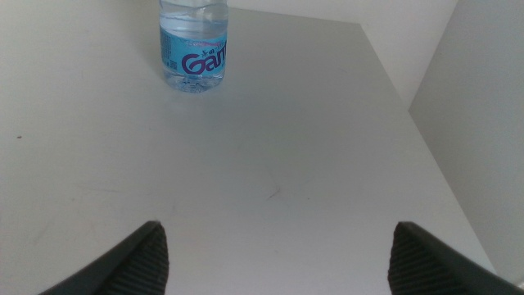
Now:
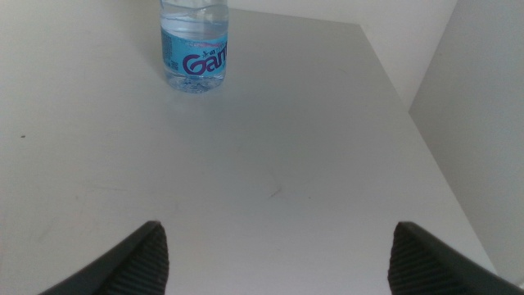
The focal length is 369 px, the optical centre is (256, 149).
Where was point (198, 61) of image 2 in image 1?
[197, 60]
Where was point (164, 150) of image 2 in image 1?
[162, 150]
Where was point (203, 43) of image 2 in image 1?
[202, 43]
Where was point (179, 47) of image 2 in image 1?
[178, 46]
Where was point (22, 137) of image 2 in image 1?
[18, 137]
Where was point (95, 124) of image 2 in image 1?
[93, 123]
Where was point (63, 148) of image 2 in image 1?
[61, 148]
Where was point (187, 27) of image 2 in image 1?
[186, 26]
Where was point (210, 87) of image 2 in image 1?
[209, 86]
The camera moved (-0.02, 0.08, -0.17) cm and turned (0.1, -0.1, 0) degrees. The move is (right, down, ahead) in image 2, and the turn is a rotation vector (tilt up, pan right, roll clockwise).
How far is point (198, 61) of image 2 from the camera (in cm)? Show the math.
In image 1: (197, 60)
Lens distortion: small
Corrected for the turn = (197, 60) rotated by (-0.1, 0.1, 0) degrees = (198, 61)
Disparity in x = 198 - 198 = 0 px, too small to triangulate
Estimated depth ~ 36.1 cm
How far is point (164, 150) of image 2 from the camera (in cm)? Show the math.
In image 1: (162, 150)
Lens distortion: small
Corrected for the turn = (162, 150) rotated by (-0.1, 0.1, 0) degrees = (163, 151)
Disparity in x = 163 - 164 = -1 px, too small to triangulate
Estimated depth ~ 32.0 cm
